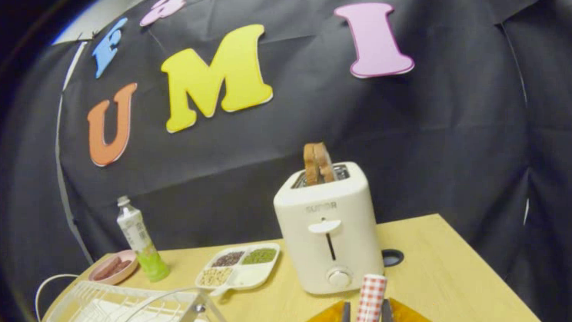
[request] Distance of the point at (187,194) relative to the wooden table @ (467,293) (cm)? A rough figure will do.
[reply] 72 centimeters
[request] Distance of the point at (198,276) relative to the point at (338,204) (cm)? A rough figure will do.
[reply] 33 centimeters
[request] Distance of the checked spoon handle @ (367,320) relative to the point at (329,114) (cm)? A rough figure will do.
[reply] 55 centimeters
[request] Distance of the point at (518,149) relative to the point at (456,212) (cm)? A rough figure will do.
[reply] 29 centimeters
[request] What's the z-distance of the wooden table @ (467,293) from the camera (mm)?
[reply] 199 millimeters
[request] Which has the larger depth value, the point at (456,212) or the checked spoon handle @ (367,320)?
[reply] the point at (456,212)
